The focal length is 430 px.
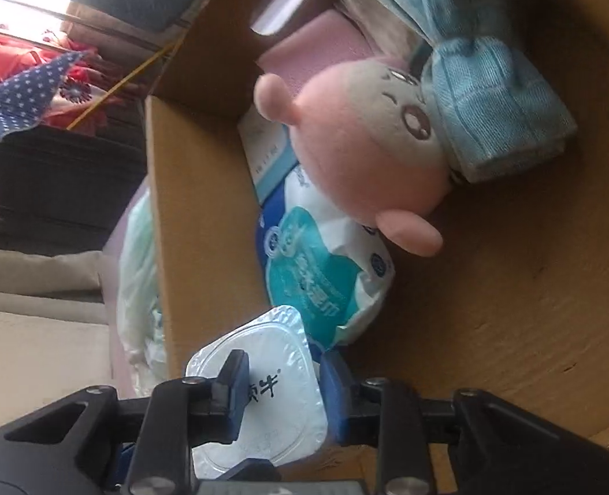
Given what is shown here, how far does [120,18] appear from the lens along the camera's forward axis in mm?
1212

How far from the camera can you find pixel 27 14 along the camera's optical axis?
1144 mm

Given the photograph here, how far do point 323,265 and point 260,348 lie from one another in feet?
0.359

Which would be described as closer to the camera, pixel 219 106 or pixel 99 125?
pixel 219 106

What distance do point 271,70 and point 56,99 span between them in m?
1.435

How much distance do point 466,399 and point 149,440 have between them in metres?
0.065

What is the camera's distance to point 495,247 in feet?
0.705

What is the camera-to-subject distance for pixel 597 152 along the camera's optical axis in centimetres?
17.8

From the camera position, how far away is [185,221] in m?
0.290

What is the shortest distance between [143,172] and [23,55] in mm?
818

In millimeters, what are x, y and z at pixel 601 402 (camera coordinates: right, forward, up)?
(141, 158, -71)

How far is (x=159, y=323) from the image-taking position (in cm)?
32.0

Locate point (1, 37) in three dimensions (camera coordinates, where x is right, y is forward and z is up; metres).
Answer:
(-1.102, 1.160, 0.793)

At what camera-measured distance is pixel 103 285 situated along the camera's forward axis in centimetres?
76.4

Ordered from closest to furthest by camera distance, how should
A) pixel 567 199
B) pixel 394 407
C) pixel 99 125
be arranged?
pixel 394 407 < pixel 567 199 < pixel 99 125

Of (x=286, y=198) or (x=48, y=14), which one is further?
(x=48, y=14)

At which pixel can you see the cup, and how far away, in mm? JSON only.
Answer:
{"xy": [268, 353], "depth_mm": 134}

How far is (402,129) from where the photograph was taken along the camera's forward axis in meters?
0.195

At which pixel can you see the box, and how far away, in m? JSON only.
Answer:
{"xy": [199, 197], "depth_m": 0.314}
